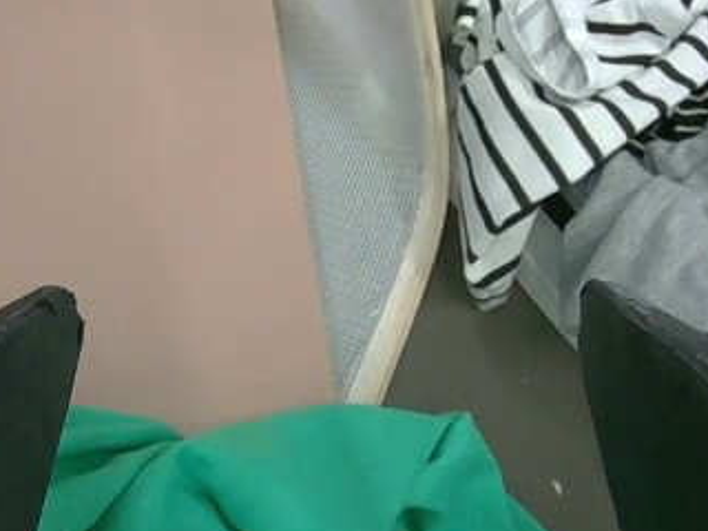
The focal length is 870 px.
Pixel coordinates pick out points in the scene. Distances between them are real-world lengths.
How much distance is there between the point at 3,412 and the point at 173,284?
0.28 meters

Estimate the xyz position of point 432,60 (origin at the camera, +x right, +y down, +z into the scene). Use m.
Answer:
(0.038, -0.100, 0.418)

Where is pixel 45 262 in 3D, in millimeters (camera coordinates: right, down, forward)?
(-143, -2, 394)

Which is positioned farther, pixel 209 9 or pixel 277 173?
pixel 209 9

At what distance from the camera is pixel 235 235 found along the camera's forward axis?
1.355 feet

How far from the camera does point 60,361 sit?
14.1cm

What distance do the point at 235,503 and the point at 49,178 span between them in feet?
0.67

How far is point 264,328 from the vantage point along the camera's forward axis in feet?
1.28

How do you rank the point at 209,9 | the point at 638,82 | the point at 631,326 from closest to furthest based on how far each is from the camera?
the point at 631,326, the point at 638,82, the point at 209,9

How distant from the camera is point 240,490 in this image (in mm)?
298

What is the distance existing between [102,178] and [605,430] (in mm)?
332

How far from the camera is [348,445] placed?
0.33 m

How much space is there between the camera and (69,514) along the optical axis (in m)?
0.27

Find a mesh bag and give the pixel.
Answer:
[363, 127]

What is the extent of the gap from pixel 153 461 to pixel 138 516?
0.02m

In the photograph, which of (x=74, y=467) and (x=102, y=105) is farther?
(x=102, y=105)

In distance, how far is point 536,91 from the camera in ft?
1.30

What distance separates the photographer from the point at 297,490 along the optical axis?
30.7 centimetres
